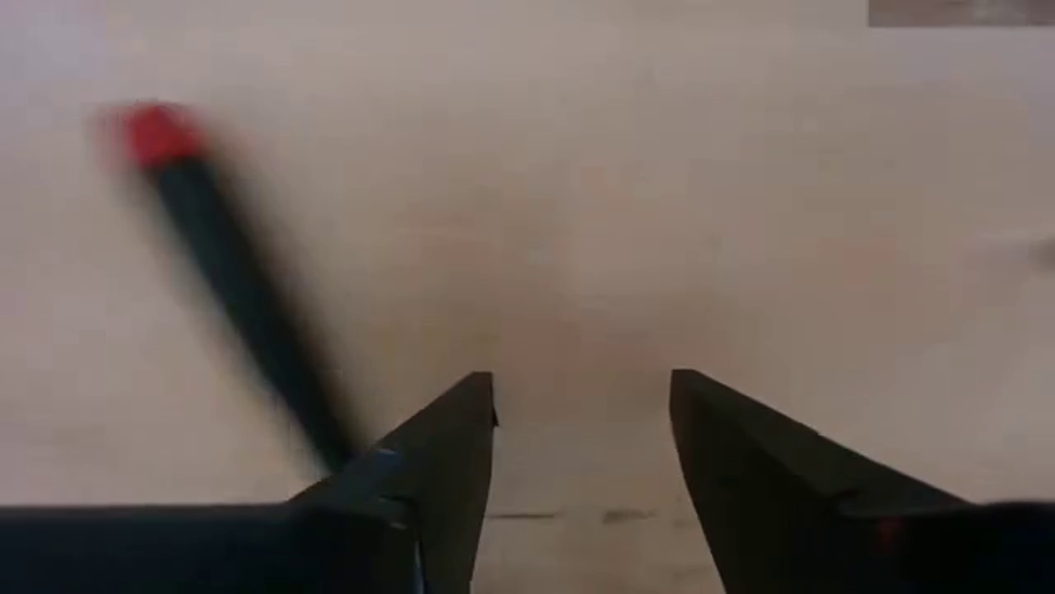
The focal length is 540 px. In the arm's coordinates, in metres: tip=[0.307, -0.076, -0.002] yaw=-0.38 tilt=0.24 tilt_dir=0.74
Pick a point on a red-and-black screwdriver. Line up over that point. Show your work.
Red-and-black screwdriver: at (231, 282)
Going straight down, the gripper lands at: (578, 392)
Offset right in the image ≈ -0.069 m
Offset up in the image ≈ 0.023 m
Image right, in the arm's axes = (cos(yaw), sin(yaw)) = (cos(-0.38), sin(-0.38)) = (0.929, -0.371)
Image up, in the arm's axes = (-sin(yaw), cos(yaw)) = (0.371, 0.929)
Move = offset right · image right + offset up · image up = -0.069 · (0.929, -0.371) + 0.023 · (0.371, 0.929) = (-0.056, 0.047) m
New position = tip + move = (0.307, -0.076) + (-0.056, 0.047) = (0.251, -0.029) m
Length of the move = √((-0.056)² + 0.047²) = 0.073 m
Lined up to begin with (within 0.02 m)? 0.073 ≥ 0.02, so no
